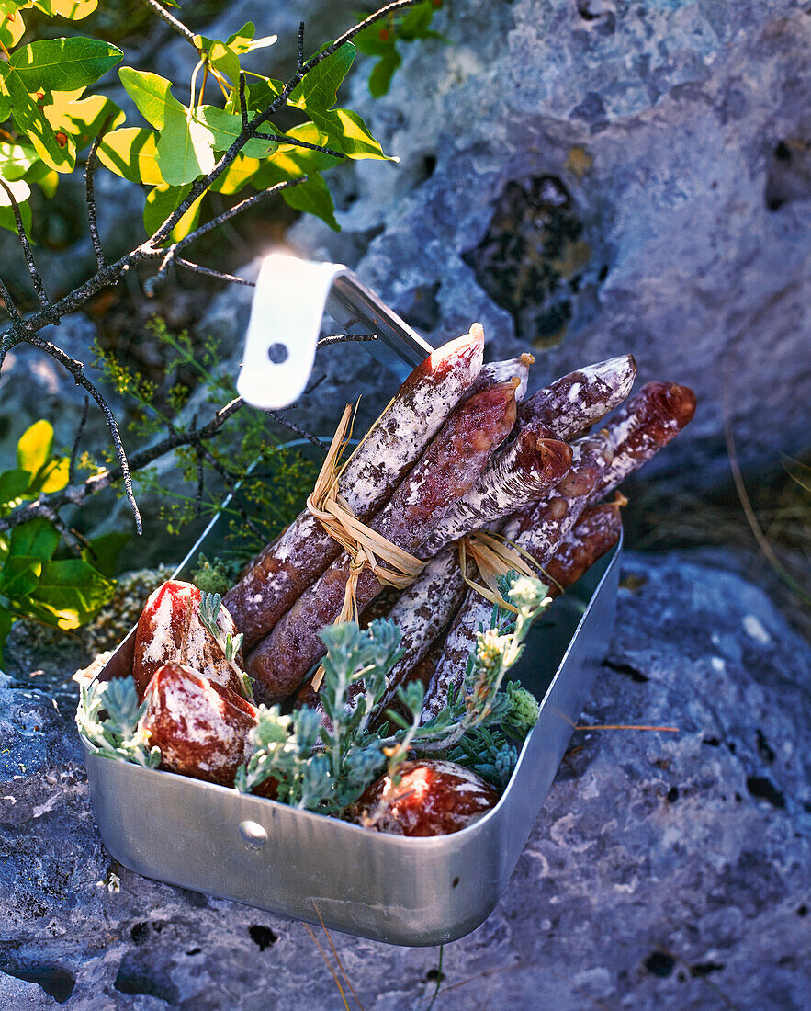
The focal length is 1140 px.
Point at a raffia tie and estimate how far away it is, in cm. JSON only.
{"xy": [355, 535], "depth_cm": 37.5}
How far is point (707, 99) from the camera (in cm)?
46.9
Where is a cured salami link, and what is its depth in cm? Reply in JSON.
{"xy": [393, 525], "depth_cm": 37.8}
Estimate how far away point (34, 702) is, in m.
0.407
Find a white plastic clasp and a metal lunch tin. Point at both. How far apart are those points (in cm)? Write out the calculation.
White plastic clasp: at (283, 330), depth ≈ 31.9 cm
Metal lunch tin: at (335, 846), depth ≈ 32.5 cm
Difference in the image plane ≈ 14.8 cm
Depth difference = 32.5 - 31.9 = 0.6 cm
Total distance = sqrt(difference in the image plane^2 + depth difference^2) = sqrt(14.8^2 + 0.6^2) = 14.8 cm
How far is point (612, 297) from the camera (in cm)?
49.2
